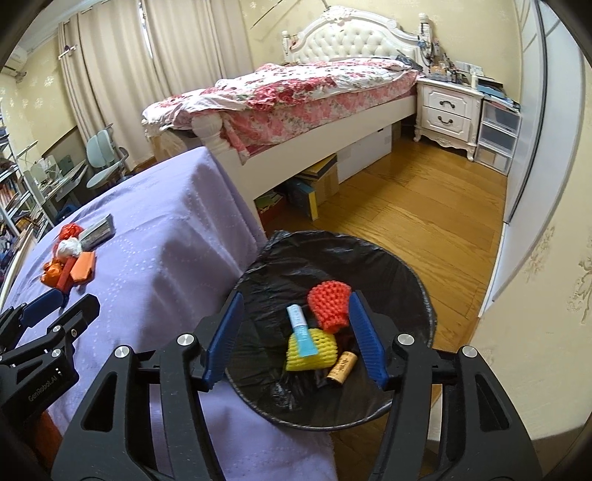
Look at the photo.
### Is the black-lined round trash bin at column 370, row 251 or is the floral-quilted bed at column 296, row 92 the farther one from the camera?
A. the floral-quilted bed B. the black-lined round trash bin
A

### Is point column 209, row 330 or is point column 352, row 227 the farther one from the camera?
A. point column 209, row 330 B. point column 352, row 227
B

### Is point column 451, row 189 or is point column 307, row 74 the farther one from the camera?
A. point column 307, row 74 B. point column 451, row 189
B

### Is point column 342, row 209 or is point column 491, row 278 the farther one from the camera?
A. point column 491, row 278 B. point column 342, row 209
B

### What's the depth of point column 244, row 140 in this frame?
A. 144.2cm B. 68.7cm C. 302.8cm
B

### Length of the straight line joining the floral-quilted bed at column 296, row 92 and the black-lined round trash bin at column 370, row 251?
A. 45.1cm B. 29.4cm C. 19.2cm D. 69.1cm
D

